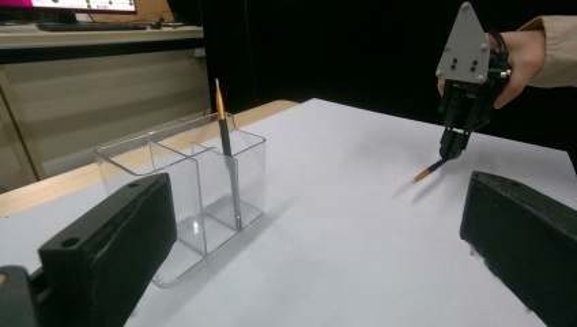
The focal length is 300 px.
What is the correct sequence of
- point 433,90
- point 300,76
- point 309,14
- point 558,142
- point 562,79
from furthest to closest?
point 300,76 > point 309,14 > point 433,90 > point 558,142 > point 562,79

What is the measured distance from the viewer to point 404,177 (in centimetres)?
40.5

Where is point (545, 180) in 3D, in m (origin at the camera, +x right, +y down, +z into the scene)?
(0.360, 0.024, 0.411)

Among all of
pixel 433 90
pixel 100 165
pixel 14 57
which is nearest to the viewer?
pixel 100 165

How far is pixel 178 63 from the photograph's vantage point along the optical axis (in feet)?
5.635

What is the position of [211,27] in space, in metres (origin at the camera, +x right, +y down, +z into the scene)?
(-0.350, -0.613, 1.330)

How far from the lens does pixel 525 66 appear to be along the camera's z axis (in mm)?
347

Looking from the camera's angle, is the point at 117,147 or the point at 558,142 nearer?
the point at 117,147

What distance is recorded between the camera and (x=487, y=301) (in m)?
0.233

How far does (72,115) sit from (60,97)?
90 mm

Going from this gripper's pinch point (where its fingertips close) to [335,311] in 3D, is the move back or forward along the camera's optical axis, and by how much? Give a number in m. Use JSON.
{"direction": "forward", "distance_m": 0.105}

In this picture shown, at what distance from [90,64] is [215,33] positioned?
1.917ft

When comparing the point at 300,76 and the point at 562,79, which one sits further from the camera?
the point at 300,76

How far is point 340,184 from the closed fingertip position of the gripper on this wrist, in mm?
274

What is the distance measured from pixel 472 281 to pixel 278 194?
0.210m

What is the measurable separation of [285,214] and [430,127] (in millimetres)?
406

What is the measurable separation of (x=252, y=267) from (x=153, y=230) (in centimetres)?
18.9

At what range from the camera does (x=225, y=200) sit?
0.255m

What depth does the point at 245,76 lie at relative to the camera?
1576 millimetres

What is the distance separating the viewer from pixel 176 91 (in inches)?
69.28

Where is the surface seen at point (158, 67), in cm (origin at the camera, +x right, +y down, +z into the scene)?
(-71.8, -52.8, 161.7)

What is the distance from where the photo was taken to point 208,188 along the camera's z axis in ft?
0.763

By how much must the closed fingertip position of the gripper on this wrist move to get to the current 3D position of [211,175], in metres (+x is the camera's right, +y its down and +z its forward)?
(-0.070, 0.002, 0.117)

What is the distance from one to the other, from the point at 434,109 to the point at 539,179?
2.748 ft

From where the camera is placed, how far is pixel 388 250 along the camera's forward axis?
0.279 metres

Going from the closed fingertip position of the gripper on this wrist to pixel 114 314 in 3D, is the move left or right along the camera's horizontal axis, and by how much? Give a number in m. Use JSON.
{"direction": "left", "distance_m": 0.046}

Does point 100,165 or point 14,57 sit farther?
point 14,57
